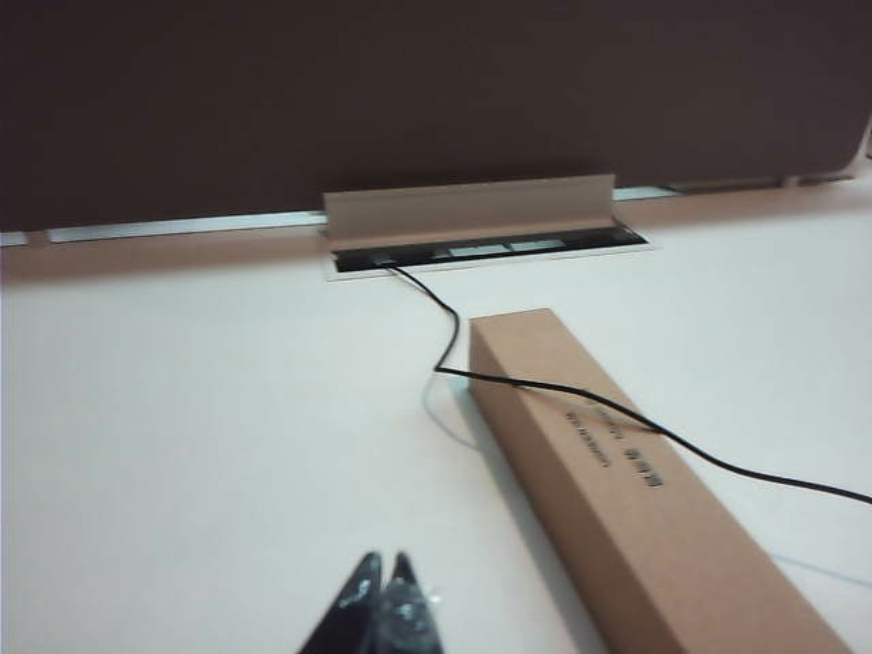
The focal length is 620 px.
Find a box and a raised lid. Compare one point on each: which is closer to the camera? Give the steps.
Box: at (613, 491), depth ≈ 31.9 cm
Raised lid: at (470, 218), depth ≈ 78.0 cm
Depths: 31.9 < 78.0
Closer to the camera: box
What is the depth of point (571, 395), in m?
0.384
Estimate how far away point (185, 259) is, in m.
0.693
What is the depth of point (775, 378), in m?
0.522
